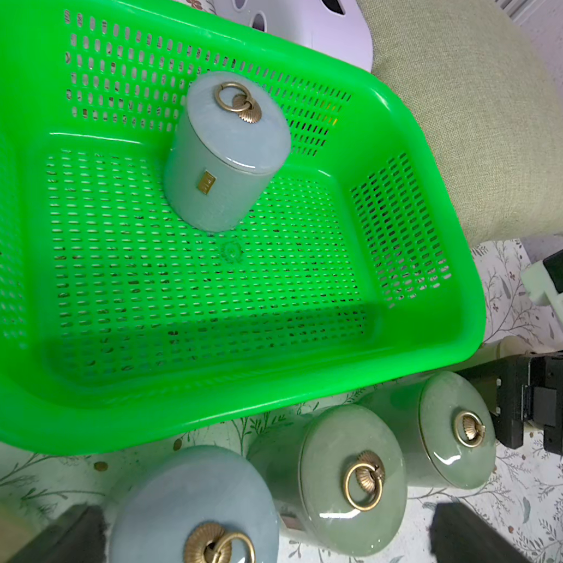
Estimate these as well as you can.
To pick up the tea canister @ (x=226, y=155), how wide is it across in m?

0.078 m

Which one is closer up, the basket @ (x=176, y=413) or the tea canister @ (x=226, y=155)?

the basket

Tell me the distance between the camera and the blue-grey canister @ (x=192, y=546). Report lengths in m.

0.155 m

